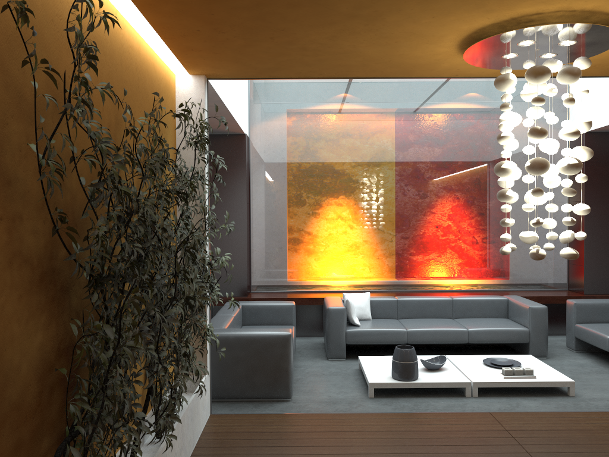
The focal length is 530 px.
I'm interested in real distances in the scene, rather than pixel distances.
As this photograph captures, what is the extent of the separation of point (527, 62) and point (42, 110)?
3.07 m

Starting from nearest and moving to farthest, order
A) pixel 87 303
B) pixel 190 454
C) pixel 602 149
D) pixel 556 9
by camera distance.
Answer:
1. pixel 87 303
2. pixel 556 9
3. pixel 190 454
4. pixel 602 149

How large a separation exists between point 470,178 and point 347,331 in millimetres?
3388

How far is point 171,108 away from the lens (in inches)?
173

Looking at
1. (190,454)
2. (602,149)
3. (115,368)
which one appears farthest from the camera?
(602,149)

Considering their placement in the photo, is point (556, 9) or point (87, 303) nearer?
point (87, 303)

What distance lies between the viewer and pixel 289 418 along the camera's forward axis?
462 cm

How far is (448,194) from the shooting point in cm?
824

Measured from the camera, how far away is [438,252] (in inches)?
325

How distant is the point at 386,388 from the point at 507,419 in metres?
1.26

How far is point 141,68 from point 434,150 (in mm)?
5592

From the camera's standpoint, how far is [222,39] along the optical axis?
12.0 ft

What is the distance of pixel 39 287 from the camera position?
85.9 inches

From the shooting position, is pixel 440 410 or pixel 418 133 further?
pixel 418 133

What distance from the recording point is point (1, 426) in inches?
74.9

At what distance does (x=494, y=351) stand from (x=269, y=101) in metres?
4.87

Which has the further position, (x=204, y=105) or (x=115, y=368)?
(x=204, y=105)

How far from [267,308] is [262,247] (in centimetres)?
164

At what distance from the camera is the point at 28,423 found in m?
2.09

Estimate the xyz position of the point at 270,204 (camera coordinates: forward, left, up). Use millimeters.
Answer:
(8232, 534, 376)

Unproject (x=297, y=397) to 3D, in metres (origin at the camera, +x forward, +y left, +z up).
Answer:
(5.17, 0.07, -1.66)

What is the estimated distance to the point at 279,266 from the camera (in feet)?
27.1

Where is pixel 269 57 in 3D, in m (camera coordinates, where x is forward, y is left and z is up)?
(4.07, 0.27, 1.32)
